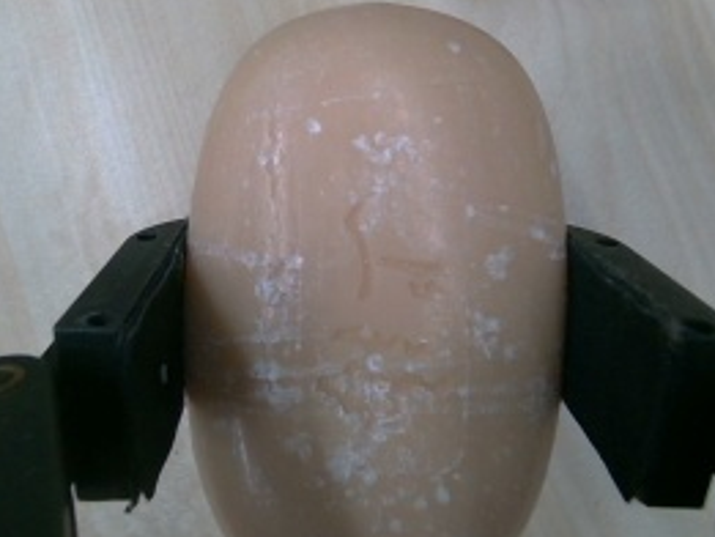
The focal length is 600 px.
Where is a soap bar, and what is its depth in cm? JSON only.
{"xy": [376, 269], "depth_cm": 7.1}
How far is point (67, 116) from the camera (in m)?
0.16
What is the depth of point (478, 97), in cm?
7.6
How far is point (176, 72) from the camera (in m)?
0.15
